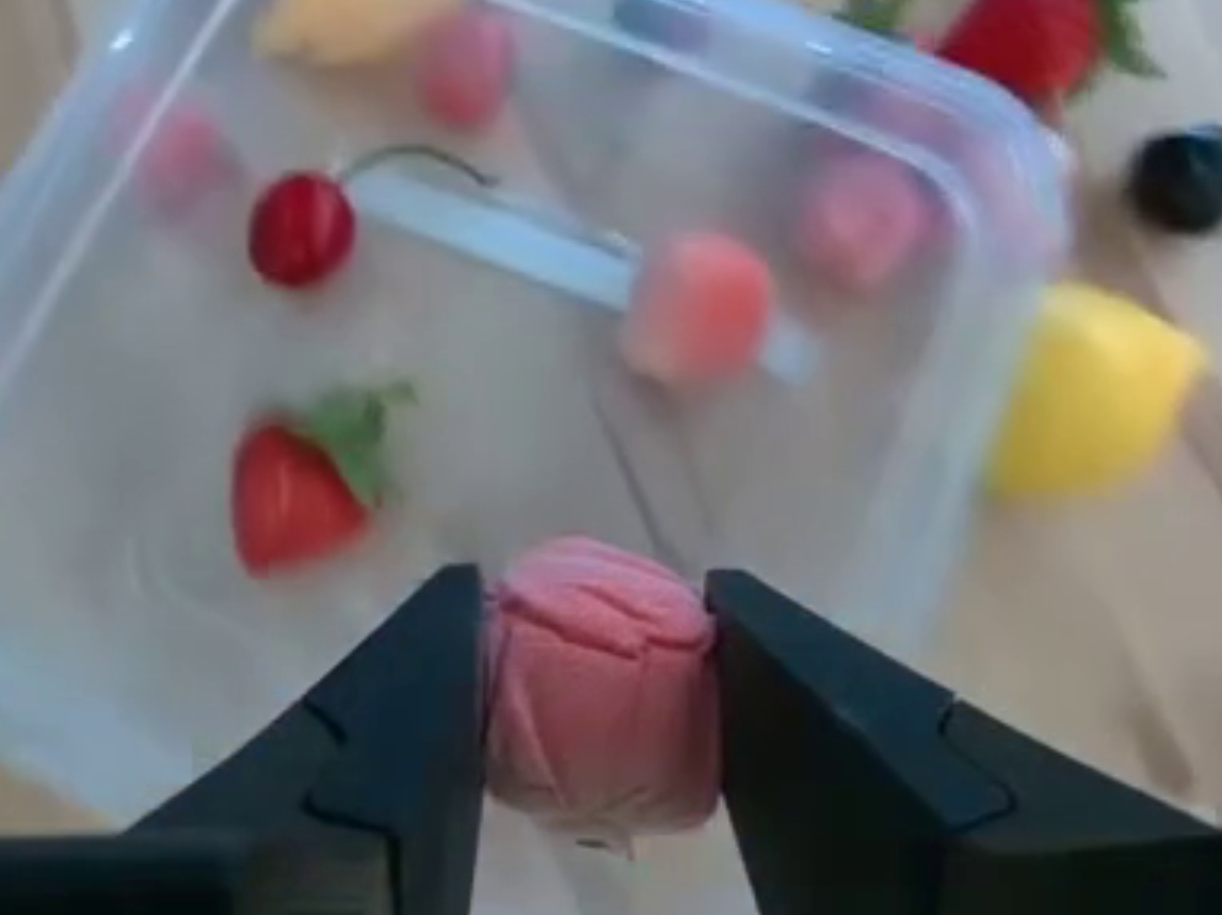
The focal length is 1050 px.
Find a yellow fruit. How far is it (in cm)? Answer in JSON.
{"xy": [1111, 363], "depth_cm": 20.1}
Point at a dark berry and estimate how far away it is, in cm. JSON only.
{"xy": [1188, 171], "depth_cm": 22.8}
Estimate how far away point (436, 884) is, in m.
0.070
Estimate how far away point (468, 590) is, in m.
0.099
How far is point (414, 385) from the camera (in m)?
0.240
